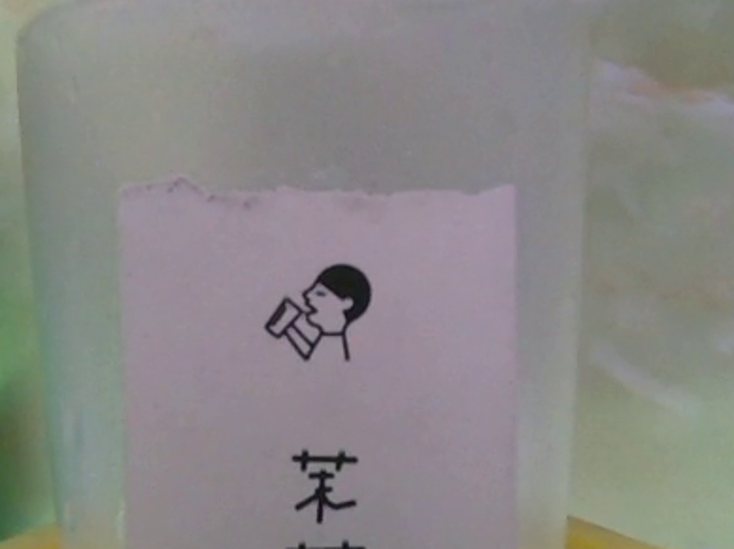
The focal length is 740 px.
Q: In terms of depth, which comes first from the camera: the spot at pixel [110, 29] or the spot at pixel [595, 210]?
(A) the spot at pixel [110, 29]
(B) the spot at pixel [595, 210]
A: (A) the spot at pixel [110, 29]
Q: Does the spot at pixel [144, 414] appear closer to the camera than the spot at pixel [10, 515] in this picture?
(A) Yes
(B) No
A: (A) Yes
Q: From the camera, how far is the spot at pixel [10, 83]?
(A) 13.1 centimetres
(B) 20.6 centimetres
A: (A) 13.1 centimetres
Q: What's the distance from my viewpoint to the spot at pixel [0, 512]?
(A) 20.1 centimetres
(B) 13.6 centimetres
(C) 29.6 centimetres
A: (B) 13.6 centimetres
